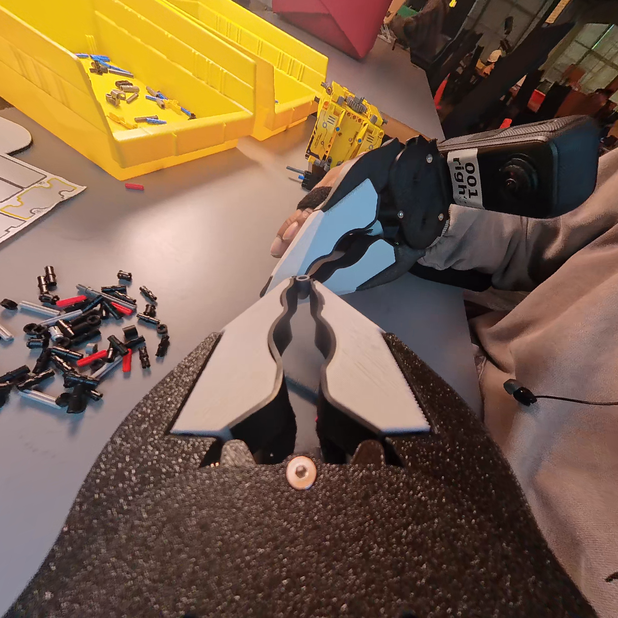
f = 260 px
The yellow brick model near (347, 130) is how far from the camera? I need it in centimeters.
34.3 centimeters.
Now find how far the yellow brick model near (347, 130) is from point (160, 199). I need it in centimeters.
25.0 centimeters.
depth from camera for the grey table near (200, 234)
I need it in centimeters.
26.9 centimeters.
Can you see whether point (509, 292) or point (170, 172) is farther from the camera?
Point (509, 292).
Give the depth of point (593, 40) relative to the camera. I need it in centimeters.
422.8 centimeters.
Is it point (535, 222) or point (91, 56) that's closer to the camera?
Point (535, 222).
For this image, determine the depth of point (476, 352). I need it in centimeters.
30.8 centimeters.
